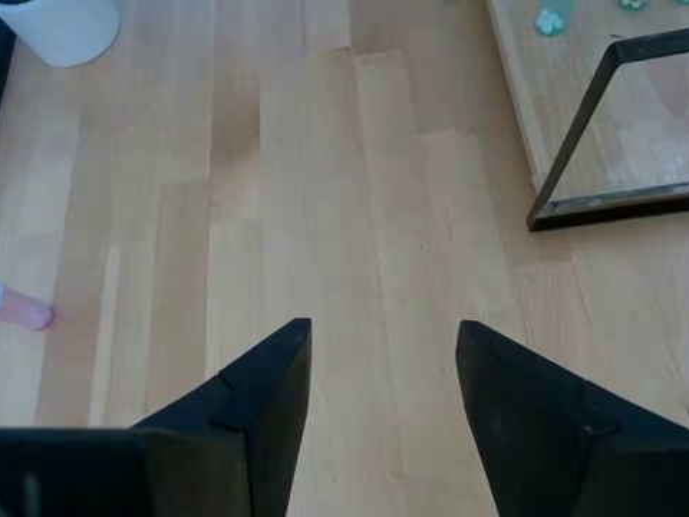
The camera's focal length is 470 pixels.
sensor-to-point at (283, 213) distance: 0.394 m
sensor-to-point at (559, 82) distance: 0.348 m
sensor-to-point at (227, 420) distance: 0.061 m
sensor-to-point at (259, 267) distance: 0.379 m
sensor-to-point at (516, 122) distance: 0.392 m
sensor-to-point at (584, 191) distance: 0.313 m
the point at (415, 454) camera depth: 0.310 m
